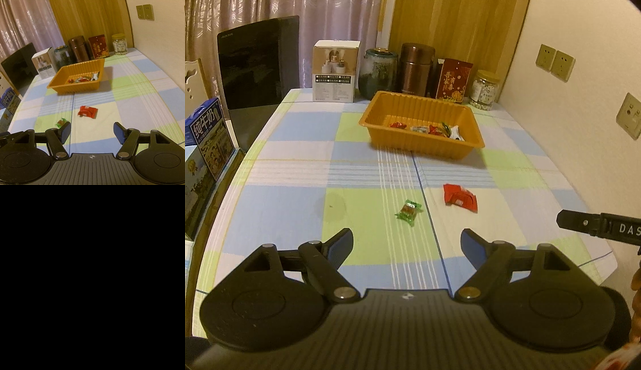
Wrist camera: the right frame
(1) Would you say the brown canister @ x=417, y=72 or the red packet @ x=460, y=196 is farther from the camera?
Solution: the brown canister
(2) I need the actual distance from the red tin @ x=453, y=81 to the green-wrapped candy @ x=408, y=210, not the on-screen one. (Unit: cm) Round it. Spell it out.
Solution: fifty-three centimetres
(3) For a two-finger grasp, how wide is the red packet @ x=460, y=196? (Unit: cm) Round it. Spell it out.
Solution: three centimetres
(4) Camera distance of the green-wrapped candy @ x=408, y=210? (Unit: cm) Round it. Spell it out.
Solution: thirty-five centimetres
